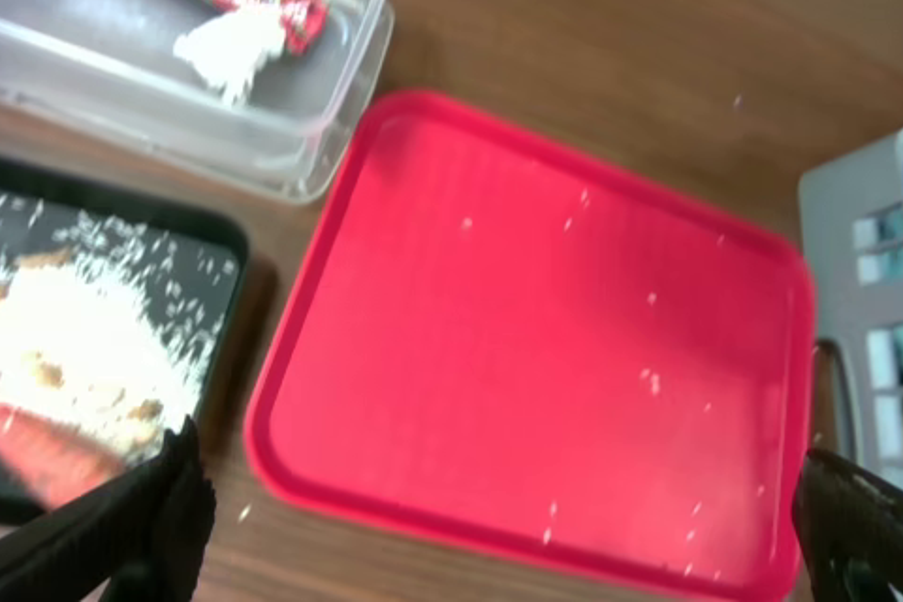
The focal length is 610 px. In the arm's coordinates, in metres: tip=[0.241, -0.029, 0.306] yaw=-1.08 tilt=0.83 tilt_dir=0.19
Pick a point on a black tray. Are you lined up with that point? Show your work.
Black tray: pixel (183, 234)
Spot straight below the gripper: (347, 470)
Error right in the picture ≈ -0.116 m
Error up in the picture ≈ 0.143 m
Picture right, in the arm's axes = (cos(yaw), sin(yaw)) = (cos(-1.08), sin(-1.08)) = (0.471, -0.882)
Picture up, in the arm's axes = (-sin(yaw), cos(yaw)) = (0.882, 0.471)
Move = error right * picture right + error up * picture up = -0.116 * (0.471, -0.882) + 0.143 * (0.882, 0.471) = (0.071, 0.170) m
Target = tip + move = (0.241, -0.029) + (0.071, 0.170) = (0.312, 0.141) m
Distance to move = sqrt(0.071^2 + 0.170^2) = 0.184 m
Lined up (within 0.02 m)? 0.184 >= 0.02, so no
